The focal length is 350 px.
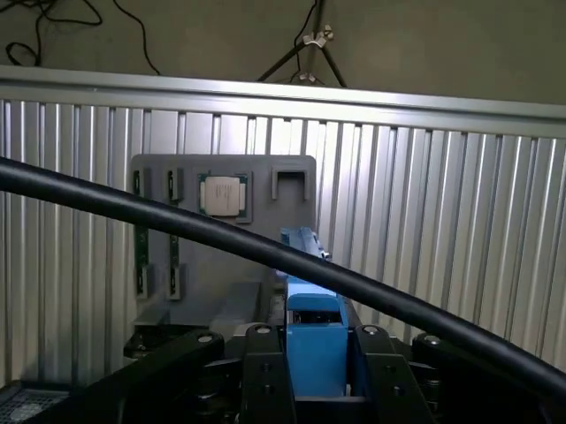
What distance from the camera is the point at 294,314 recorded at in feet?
0.395

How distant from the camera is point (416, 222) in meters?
0.400

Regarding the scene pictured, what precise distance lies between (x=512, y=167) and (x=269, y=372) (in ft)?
1.383

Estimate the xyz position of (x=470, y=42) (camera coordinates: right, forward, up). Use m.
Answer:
(0.671, 1.226, 0.617)

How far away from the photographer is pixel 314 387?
11.4 cm

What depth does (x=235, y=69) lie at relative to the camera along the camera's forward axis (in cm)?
121.2

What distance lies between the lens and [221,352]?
0.344ft

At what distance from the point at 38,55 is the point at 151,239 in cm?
121.3

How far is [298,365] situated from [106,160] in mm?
366

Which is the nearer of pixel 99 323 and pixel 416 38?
pixel 99 323

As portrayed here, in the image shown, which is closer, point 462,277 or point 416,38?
point 462,277

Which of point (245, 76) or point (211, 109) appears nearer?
point (211, 109)

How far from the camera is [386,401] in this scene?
0.241 feet

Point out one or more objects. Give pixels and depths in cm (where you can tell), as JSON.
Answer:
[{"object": "black cable", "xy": [177, 226]}, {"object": "blue carrier", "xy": [316, 340], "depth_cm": 11.3}]

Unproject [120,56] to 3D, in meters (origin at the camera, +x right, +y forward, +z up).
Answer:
(-0.564, 1.201, 0.554)

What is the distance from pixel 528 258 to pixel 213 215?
367mm

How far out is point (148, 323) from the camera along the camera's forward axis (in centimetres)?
36.6

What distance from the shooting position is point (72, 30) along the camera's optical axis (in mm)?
1189
